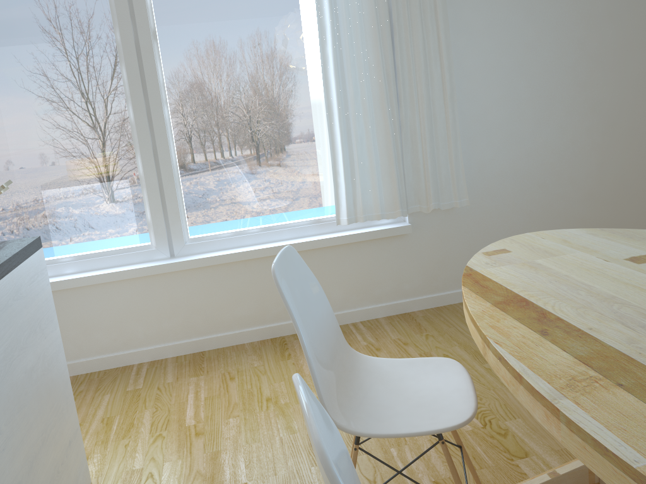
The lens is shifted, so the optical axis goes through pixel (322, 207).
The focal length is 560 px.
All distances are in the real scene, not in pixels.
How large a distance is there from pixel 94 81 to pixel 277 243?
130 centimetres

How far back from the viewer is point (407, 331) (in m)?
3.10

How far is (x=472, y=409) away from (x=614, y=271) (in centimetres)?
58

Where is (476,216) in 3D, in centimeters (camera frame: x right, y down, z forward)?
(93, 6, 337)

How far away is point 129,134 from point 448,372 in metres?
2.13

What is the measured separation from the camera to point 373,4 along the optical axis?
9.69ft

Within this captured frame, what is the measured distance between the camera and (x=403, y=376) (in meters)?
1.68

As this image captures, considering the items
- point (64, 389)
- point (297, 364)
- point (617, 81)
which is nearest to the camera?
point (64, 389)

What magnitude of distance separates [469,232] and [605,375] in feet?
7.77

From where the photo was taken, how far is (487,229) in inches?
134

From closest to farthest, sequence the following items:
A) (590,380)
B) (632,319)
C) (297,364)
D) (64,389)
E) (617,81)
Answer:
1. (590,380)
2. (632,319)
3. (64,389)
4. (297,364)
5. (617,81)

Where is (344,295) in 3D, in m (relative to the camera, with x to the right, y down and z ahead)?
(0.13, 0.52, 3.28)

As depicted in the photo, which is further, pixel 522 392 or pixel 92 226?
pixel 92 226

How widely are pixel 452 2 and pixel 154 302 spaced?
7.71 ft

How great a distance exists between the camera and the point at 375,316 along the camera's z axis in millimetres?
3327

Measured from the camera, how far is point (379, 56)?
9.81 feet

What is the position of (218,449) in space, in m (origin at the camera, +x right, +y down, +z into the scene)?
(-0.41, 0.96, 2.20)

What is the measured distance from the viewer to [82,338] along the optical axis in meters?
3.01

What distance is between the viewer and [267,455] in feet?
6.97

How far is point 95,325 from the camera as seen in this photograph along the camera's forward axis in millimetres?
3011

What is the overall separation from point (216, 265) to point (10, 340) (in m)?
1.58

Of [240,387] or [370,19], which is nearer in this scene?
[240,387]

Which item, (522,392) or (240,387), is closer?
(522,392)
